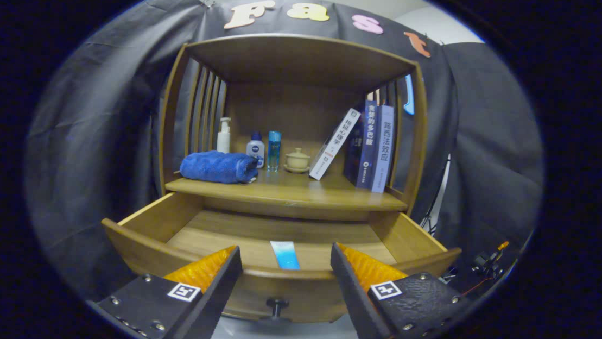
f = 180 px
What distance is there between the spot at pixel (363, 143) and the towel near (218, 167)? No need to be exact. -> approximately 36 centimetres
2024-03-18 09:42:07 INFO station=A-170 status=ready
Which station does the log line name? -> The log line names station A-170.
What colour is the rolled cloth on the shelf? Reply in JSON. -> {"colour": "blue"}
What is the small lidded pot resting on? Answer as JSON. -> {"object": "small lidded pot", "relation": "on", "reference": "wooden shelf"}
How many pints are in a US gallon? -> Eight pints
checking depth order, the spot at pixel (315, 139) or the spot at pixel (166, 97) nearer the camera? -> the spot at pixel (166, 97)
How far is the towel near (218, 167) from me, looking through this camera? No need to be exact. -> approximately 34 centimetres
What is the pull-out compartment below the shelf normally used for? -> It is normally used for storing small items.
